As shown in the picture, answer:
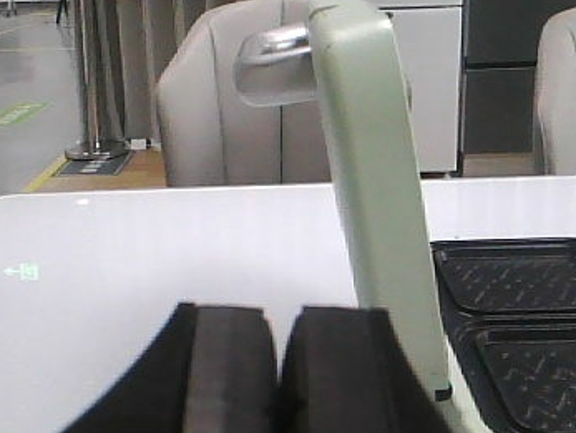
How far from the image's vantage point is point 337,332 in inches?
4.27

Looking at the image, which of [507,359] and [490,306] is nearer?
[507,359]

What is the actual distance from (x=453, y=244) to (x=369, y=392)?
19.99 inches

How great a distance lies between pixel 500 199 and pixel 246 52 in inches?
21.72

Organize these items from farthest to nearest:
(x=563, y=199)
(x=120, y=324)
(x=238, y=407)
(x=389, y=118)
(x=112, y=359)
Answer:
(x=563, y=199) > (x=120, y=324) > (x=112, y=359) > (x=389, y=118) > (x=238, y=407)

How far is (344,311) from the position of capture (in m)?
0.115

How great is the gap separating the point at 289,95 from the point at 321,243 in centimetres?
40.8

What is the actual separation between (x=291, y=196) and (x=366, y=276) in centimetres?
57.2

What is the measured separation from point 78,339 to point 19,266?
0.169 metres

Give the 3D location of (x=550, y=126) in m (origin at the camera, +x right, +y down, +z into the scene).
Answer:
(0.411, -0.141, 1.276)

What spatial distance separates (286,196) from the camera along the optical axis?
0.903 meters

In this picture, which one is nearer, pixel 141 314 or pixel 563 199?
pixel 141 314

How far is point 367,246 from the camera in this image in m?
0.326

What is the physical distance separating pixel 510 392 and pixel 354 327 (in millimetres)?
326

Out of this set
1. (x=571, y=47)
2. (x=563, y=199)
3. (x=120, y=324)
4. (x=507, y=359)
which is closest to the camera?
(x=507, y=359)

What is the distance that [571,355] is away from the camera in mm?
446

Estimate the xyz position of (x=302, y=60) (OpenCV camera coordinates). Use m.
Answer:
(0.007, -0.068, 0.354)

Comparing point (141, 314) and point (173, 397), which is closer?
point (173, 397)

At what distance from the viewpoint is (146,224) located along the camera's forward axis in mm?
828

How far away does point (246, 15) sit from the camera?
1616mm

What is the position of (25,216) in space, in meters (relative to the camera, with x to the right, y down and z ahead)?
(-0.279, 0.000, 0.867)

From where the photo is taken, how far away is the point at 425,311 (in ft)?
1.097

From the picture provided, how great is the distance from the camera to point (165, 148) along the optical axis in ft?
5.068
